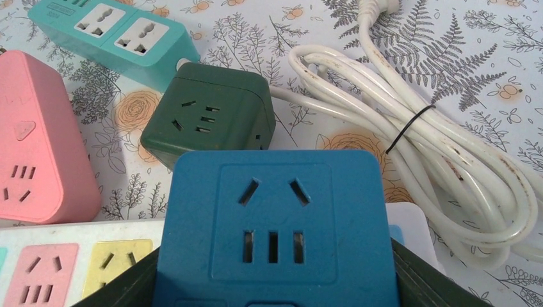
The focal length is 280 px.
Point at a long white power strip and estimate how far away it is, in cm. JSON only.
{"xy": [61, 259], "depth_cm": 14.5}
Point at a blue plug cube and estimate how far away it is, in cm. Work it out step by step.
Pixel: (276, 236)
Edges: (164, 228), (388, 228)
Span in pixels = 388 − 164 = 224 px
Real span ≈ 5.8 cm
Distance from the camera = focal length × real span / span in pixels = 280 × 5.8 / 224 = 7.2 cm
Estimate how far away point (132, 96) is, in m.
0.230
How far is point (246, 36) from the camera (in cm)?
24.5
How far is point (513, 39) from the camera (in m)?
0.210
